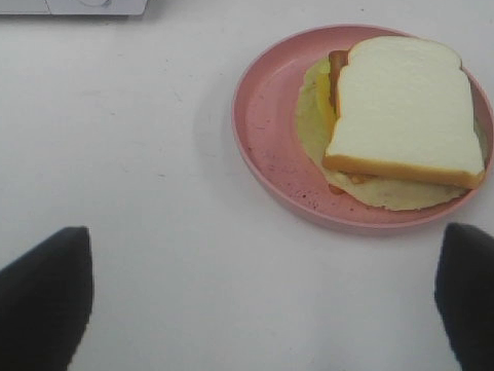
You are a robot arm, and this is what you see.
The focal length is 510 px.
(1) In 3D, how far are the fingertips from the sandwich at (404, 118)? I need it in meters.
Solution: 0.285
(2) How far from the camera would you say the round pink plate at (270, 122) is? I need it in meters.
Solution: 0.443
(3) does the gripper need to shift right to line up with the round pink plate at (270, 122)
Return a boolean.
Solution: true
